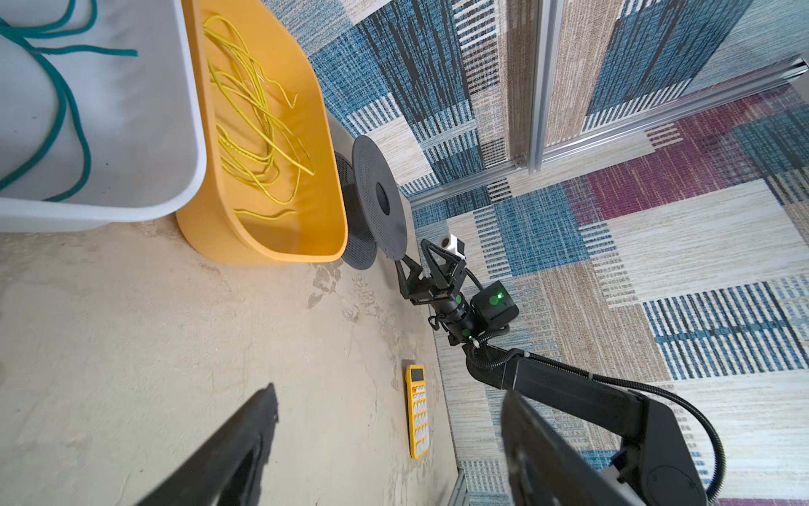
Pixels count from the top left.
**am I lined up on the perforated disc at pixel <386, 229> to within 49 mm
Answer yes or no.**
No.

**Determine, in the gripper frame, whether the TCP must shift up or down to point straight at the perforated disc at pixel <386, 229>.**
For pointing at the perforated disc at pixel <386, 229>, the required vertical shift in the gripper's frame is down.

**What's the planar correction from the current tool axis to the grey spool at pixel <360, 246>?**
The alignment correction needed for the grey spool at pixel <360, 246> in gripper coordinates is 43 mm left and 138 mm down.

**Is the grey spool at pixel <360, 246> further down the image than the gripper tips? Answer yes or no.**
No.

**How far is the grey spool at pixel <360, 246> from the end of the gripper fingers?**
About 408 mm.

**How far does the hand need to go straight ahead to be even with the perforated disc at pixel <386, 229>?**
348 mm forward.

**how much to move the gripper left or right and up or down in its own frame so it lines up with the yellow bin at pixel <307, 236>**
Aligning the claw with the yellow bin at pixel <307, 236> in the tool frame takes 91 mm left and 53 mm down.

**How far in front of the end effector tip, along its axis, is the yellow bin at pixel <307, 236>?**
About 241 mm along the axis.

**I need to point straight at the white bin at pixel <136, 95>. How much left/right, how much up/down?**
166 mm left and 86 mm up to line up with the white bin at pixel <136, 95>.

